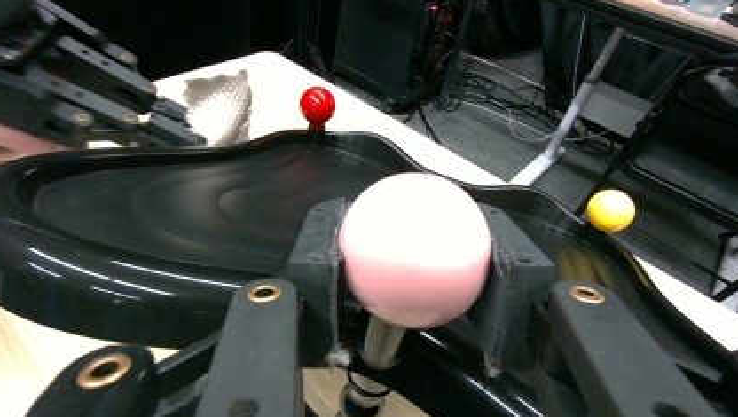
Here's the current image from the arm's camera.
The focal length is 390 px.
- the depth at the point at [591, 220]? Reply in plain English.
- The depth is 11.5 inches.
- Can you see whether the pink ball at pixel [414, 243] or the point at [639, 204] is farther from the camera? Reply in plain English.
- The point at [639, 204] is more distant.
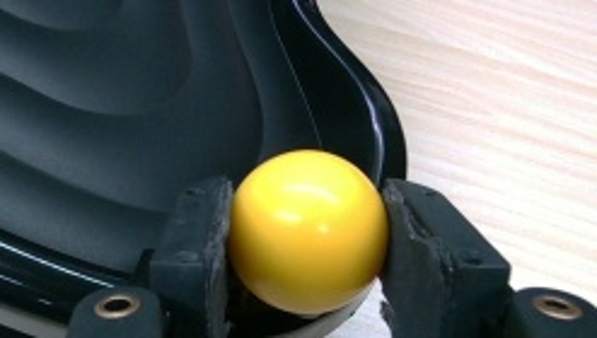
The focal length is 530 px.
- the depth at the point at [155, 331]? Reply in plain English.
- The depth is 2.5 inches.
- Can you see whether the yellow ball at pixel [308, 228] or the point at [351, 30] is farther from the camera? Reply in plain English.
- The point at [351, 30] is more distant.
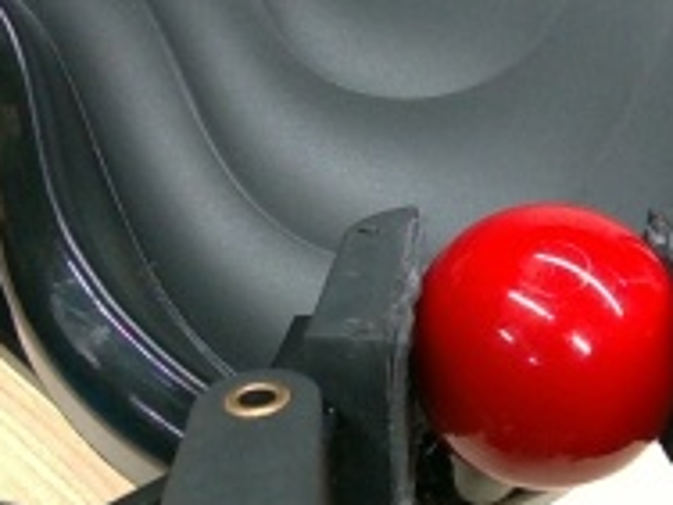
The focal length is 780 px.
- the depth at the red ball at pixel [549, 345]? Reply in plain English.
- The depth is 3.0 inches.
- Can you see whether the point at [510, 291] or the point at [34, 170] is farther from the camera? Reply in plain English.
- The point at [34, 170] is more distant.
